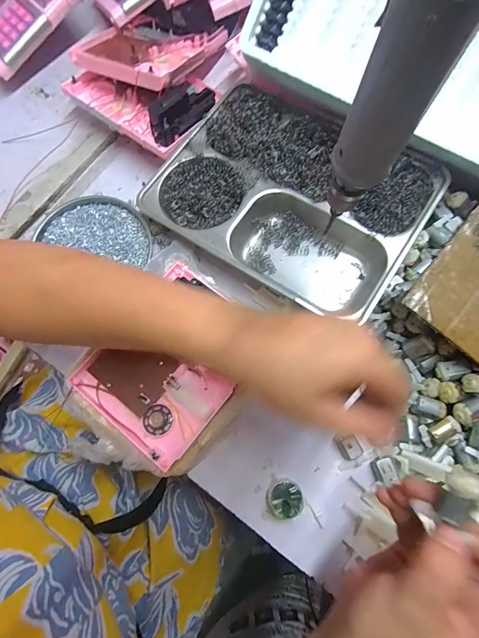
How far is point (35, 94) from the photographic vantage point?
0.457 meters

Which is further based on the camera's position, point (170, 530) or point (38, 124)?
point (38, 124)

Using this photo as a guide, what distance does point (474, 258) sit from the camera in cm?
30.2

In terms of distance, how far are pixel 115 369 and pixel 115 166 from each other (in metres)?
0.277

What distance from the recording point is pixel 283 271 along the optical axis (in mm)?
377

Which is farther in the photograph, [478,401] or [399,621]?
[478,401]

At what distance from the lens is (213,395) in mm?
331

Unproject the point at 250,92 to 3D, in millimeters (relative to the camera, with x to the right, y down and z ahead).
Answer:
(14, -276, 402)

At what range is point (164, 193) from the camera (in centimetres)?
38.6

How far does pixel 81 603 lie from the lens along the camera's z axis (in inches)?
8.33

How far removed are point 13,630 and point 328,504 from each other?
25.7 centimetres

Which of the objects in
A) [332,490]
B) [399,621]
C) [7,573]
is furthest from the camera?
[332,490]

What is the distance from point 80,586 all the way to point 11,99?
1.883 ft

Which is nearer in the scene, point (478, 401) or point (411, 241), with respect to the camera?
point (478, 401)

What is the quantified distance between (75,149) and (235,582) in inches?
41.35

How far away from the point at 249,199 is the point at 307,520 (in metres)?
0.337

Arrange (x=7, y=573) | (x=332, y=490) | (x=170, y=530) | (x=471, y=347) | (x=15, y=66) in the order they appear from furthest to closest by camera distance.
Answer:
(x=15, y=66), (x=170, y=530), (x=332, y=490), (x=471, y=347), (x=7, y=573)

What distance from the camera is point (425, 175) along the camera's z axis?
13.93 inches

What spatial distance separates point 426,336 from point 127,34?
0.530 metres

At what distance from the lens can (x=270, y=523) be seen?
0.322m

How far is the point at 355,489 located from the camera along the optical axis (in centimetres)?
32.9

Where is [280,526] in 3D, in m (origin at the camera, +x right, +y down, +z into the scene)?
(0.040, 0.201, 0.321)

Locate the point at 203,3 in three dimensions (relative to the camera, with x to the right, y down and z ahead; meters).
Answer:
(-0.046, -0.403, 0.422)
